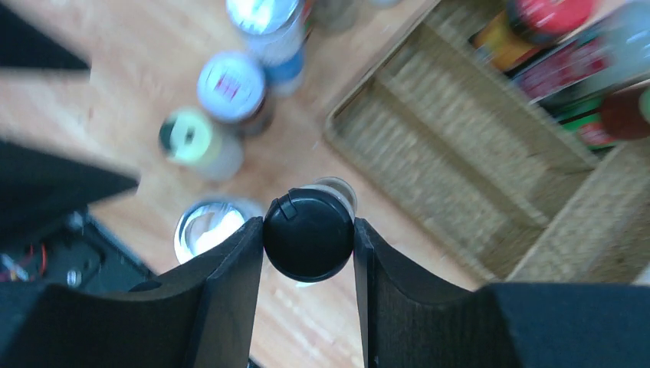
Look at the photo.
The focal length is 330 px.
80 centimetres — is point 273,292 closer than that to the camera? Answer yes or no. yes
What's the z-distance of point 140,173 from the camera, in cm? 39.5 centimetres
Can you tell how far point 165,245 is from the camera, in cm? 38.8 centimetres
